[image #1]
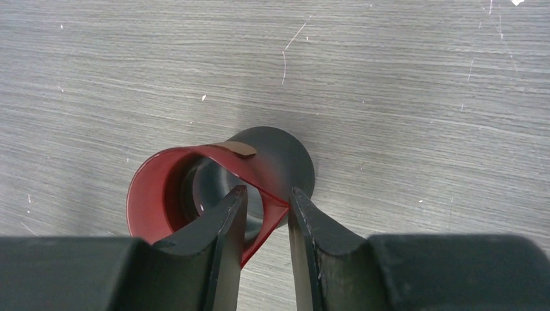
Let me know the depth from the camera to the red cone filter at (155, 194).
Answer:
Approximately 15 cm.
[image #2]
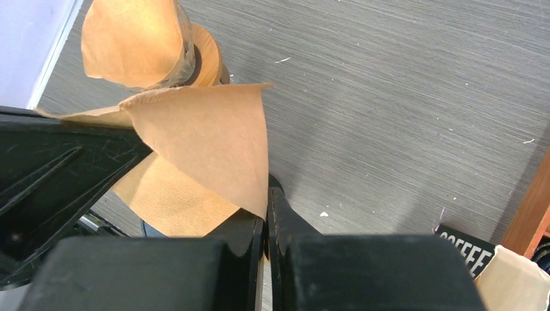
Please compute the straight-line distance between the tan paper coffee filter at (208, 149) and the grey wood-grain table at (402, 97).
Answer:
Estimated: 36 cm.
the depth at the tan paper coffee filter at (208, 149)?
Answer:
It's about 10 cm away.
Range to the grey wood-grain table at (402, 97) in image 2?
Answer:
The camera is 39 cm from the grey wood-grain table at (402, 97) in image 2.
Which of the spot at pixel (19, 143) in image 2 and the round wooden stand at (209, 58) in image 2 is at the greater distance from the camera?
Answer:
The round wooden stand at (209, 58) in image 2 is further.
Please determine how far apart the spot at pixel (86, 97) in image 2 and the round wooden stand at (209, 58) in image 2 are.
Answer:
They're about 36 cm apart.
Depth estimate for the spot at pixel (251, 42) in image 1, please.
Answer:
It's about 26 cm away.
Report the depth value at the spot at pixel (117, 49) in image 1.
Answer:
About 30 cm from the camera.
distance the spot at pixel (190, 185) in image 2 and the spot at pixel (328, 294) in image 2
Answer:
Just about 13 cm.
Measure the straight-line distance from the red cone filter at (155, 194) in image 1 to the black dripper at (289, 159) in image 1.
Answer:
11 cm or so.
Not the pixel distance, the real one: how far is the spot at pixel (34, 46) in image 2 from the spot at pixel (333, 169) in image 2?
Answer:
Somewhere around 67 cm.
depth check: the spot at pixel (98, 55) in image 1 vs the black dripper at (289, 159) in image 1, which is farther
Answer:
It would be the spot at pixel (98, 55) in image 1.
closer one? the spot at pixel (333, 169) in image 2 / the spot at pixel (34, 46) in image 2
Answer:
The spot at pixel (333, 169) in image 2 sits closer.
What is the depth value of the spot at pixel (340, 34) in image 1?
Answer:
I'd say 24 cm.
